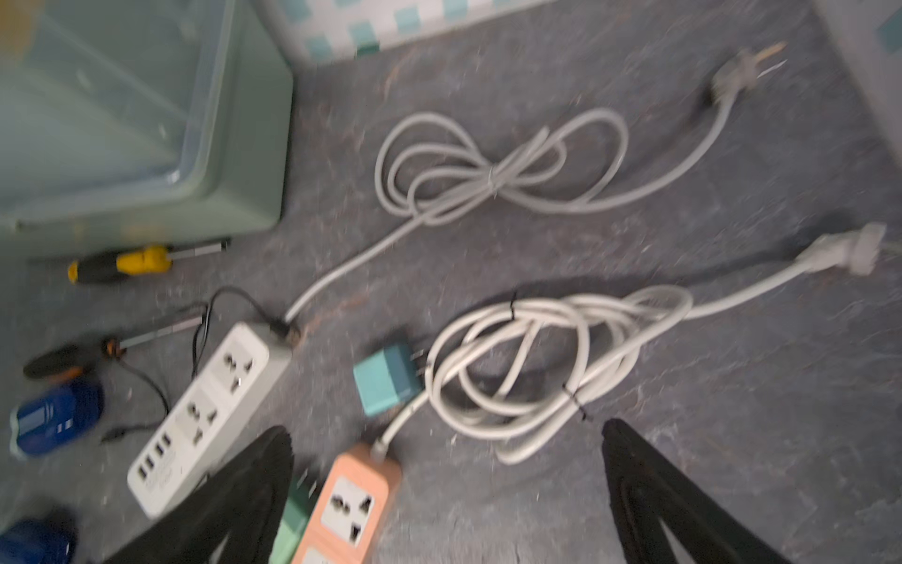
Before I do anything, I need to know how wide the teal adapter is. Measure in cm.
5cm
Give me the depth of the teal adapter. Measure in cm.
26cm
